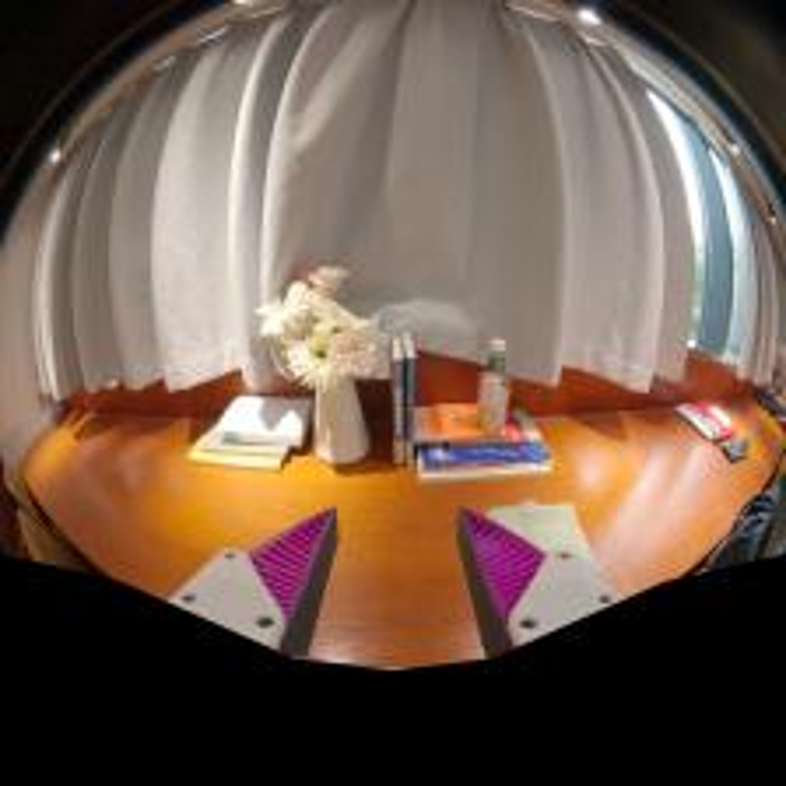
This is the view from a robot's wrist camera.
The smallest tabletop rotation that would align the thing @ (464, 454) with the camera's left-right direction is 2°.
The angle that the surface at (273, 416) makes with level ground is 8°.
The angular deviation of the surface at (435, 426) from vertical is 88°.
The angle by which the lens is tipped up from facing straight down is 64°.
